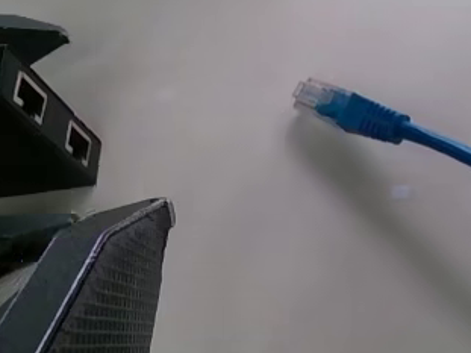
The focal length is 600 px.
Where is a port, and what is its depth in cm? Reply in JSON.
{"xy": [28, 94], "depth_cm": 17.6}
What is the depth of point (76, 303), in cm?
6.7
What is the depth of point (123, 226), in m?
0.082
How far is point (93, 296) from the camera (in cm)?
7.0
